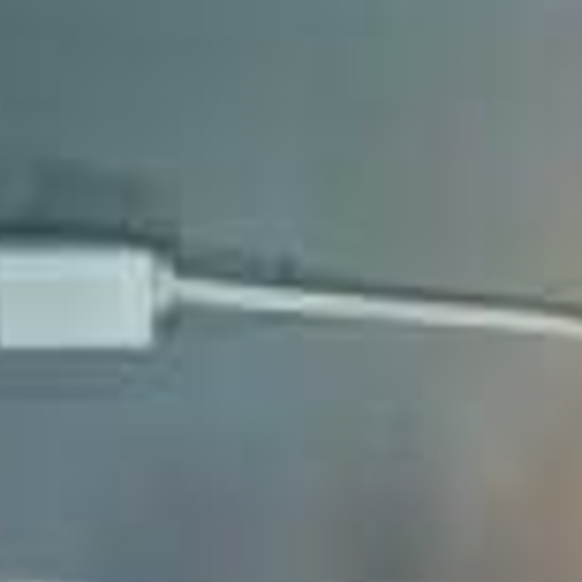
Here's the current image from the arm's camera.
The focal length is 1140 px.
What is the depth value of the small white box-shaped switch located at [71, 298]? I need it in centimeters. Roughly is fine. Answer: 34
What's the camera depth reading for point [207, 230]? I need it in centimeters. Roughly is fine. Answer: 35
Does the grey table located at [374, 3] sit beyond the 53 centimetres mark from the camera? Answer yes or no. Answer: no
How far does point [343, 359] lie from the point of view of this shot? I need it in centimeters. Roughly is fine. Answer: 36
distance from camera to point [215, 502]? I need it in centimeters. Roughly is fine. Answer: 39
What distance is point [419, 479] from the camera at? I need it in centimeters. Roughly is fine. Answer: 38
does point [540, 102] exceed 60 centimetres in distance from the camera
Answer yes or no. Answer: no
